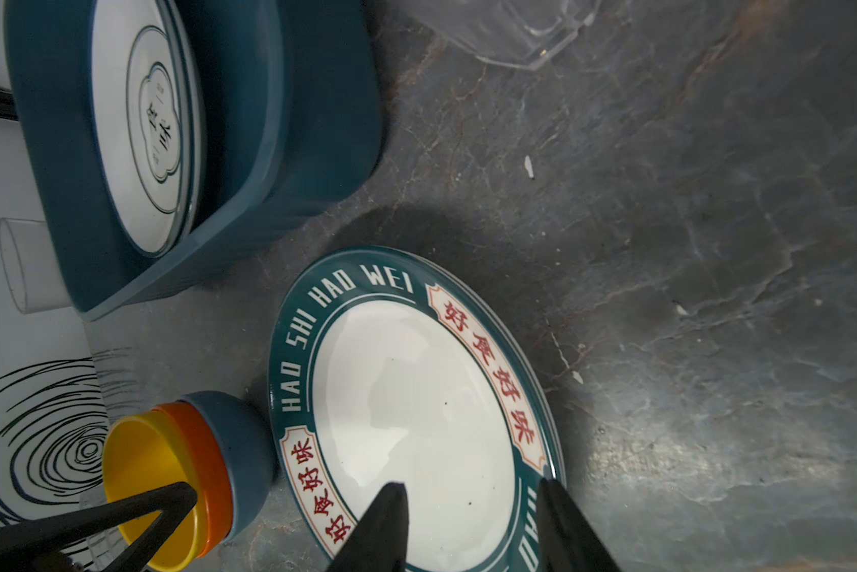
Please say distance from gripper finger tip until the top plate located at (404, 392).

10.5 cm

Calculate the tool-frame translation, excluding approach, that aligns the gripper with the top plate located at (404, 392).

3.5 cm left, 4.2 cm down

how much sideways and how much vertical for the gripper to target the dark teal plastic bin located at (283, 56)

6.0 cm left, 10.5 cm up

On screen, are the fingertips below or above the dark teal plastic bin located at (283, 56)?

below

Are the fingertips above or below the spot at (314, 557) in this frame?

above

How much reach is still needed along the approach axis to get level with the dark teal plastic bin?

7.4 cm

